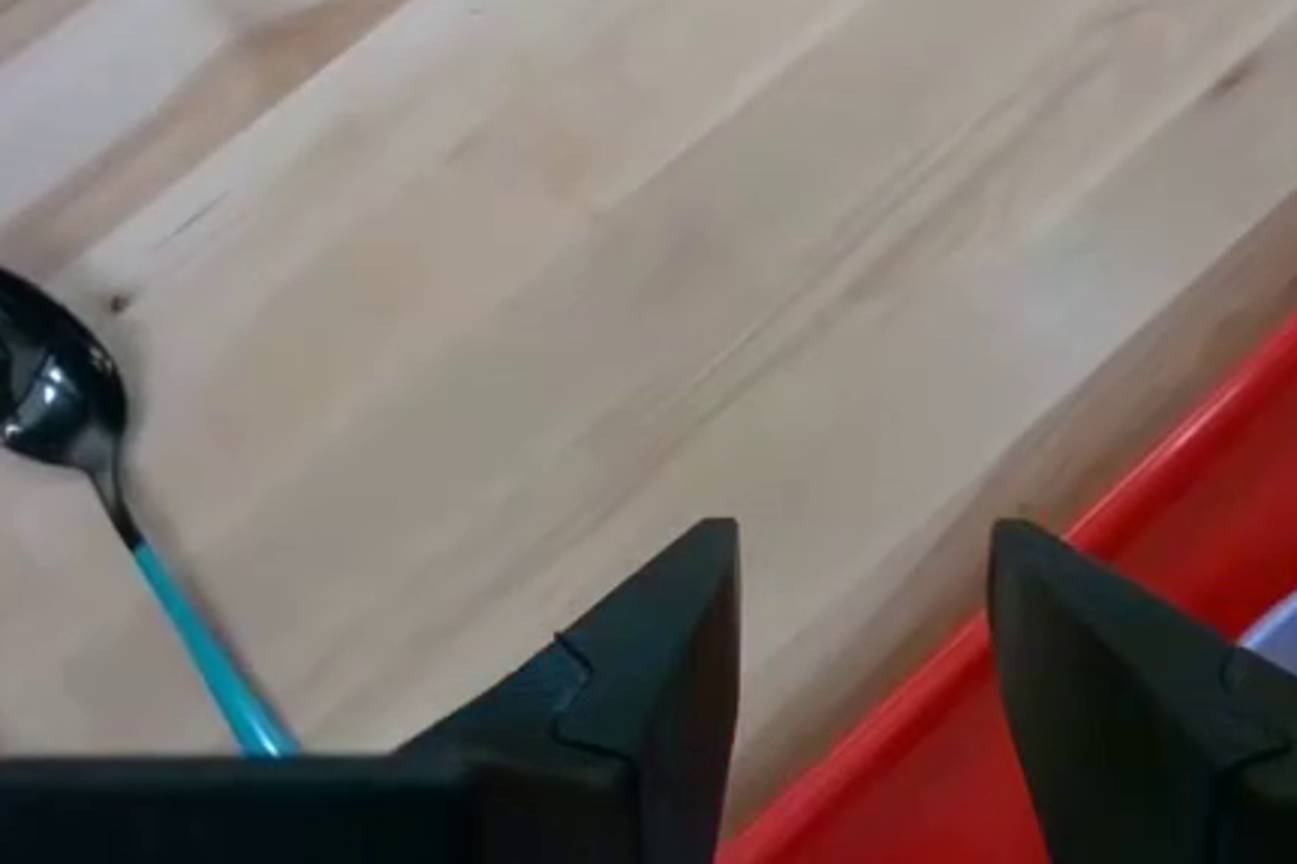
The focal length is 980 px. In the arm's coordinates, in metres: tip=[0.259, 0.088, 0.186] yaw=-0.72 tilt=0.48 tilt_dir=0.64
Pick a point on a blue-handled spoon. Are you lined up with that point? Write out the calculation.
Blue-handled spoon: at (16, 362)
Where the gripper would land: (758, 540)
Gap right in the image ≈ -0.204 m
Gap up in the image ≈ 0.048 m
Image right, in the arm's axes = (cos(yaw), sin(yaw)) = (cos(-0.72), sin(-0.72)) = (0.752, -0.659)
Image up, in the arm's axes = (-sin(yaw), cos(yaw)) = (0.659, 0.752)
Move = gap right × image right + gap up × image up = -0.204 × (0.752, -0.659) + 0.048 × (0.659, 0.752) = (-0.122, 0.171) m
Target = tip + move = (0.259, 0.088) + (-0.122, 0.171) = (0.137, 0.259) m
Length of the move = √((-0.122)² + 0.171²) = 0.210 m
Lined up (within 0.02 m)? 0.210 ≥ 0.02, so no
